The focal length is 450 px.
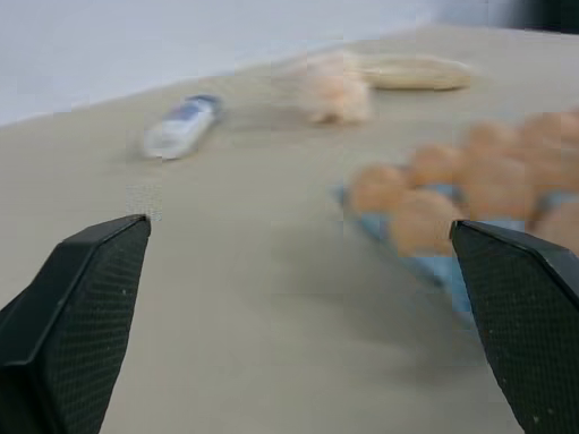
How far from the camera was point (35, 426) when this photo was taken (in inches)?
2.34

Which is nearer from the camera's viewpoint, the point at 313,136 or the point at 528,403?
the point at 528,403

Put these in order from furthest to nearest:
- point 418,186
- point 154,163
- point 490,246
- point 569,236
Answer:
point 154,163 > point 418,186 > point 569,236 > point 490,246

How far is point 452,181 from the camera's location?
0.862ft

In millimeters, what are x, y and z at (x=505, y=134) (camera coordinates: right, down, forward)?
(135, -52, 284)

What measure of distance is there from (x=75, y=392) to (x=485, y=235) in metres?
0.078

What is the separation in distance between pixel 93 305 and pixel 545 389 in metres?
0.072

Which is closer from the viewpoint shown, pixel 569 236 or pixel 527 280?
pixel 527 280

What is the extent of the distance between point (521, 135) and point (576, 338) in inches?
10.25

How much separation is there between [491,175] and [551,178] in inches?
1.34

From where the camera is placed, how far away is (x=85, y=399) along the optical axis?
68mm

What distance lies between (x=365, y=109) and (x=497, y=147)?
0.211 m

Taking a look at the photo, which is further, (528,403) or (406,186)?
(406,186)

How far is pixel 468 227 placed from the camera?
100 millimetres

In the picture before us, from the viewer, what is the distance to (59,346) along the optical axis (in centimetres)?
6.0

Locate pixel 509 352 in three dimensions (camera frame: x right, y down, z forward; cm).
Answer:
(3.9, 2.4, 8.1)

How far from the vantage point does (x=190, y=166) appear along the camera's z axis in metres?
0.415

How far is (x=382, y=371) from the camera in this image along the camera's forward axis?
0.644ft

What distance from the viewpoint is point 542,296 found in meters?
0.072

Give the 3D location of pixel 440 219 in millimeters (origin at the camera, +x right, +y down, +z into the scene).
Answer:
(73, 1, 222)

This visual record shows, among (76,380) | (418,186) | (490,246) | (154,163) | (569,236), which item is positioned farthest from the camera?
(154,163)

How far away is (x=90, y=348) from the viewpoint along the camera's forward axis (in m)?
0.069
